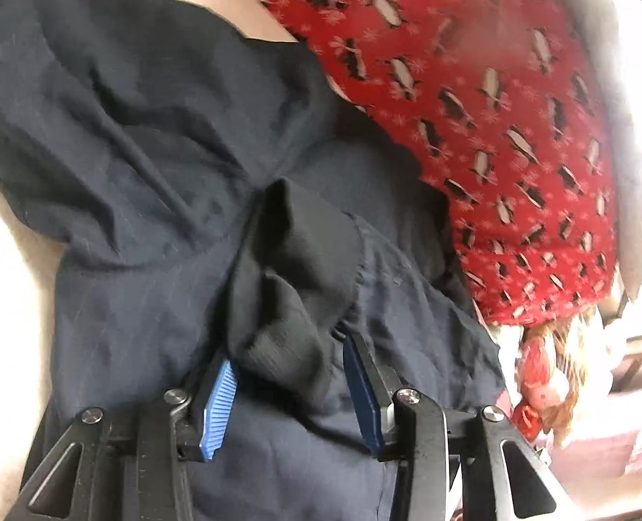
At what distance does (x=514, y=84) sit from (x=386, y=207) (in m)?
0.181

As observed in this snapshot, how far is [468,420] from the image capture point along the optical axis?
75 mm

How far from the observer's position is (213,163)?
0.394 ft

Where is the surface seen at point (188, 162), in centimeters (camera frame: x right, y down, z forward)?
(-5.7, -4.4, 11.4)

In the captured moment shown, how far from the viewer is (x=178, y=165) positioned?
0.110 m

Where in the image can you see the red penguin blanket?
[488, 96]

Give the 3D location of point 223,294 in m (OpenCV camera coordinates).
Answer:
(-0.040, 0.014, 0.117)

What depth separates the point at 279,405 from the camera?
0.119m

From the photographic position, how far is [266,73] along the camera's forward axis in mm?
143

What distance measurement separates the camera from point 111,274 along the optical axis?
0.272 feet

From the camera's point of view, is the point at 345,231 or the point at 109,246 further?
the point at 345,231

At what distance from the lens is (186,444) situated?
62 mm

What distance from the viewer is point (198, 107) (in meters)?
0.112

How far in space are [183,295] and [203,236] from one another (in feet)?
0.086

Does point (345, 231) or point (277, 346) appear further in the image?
point (345, 231)

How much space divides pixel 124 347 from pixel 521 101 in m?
0.339

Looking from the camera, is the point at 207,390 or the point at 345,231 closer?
the point at 207,390

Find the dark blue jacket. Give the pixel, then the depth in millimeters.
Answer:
[126, 219], 89 millimeters
